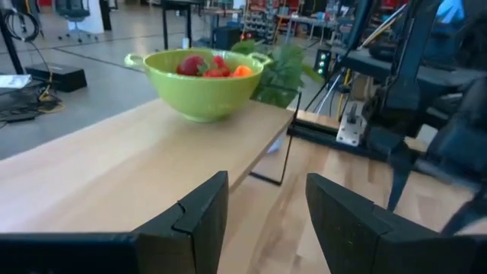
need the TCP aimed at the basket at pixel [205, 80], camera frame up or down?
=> Up
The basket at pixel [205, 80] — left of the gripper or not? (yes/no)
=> Yes
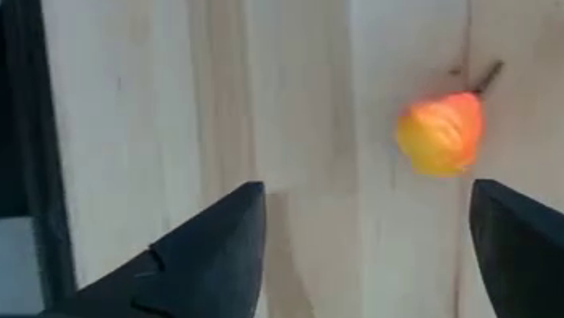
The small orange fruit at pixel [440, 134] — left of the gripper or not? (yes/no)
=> No
